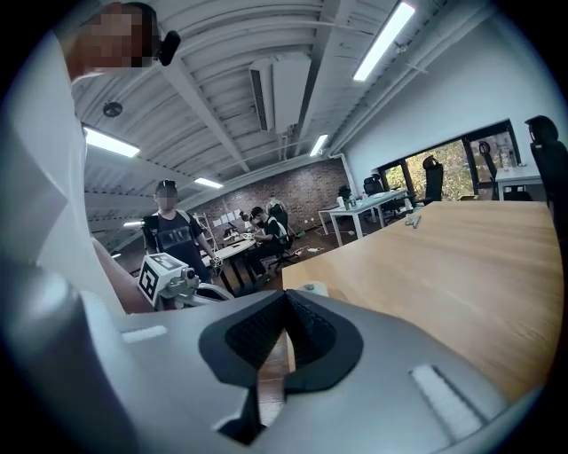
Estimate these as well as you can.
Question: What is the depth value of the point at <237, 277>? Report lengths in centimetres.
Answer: 212.8 centimetres

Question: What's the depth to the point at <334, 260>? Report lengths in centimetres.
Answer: 54.7 centimetres

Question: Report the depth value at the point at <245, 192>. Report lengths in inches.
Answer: 167.2 inches

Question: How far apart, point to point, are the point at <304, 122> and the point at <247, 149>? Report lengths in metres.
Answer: 1.567 metres

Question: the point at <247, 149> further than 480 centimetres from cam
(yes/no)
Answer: No

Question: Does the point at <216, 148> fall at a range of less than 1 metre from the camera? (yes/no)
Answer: No

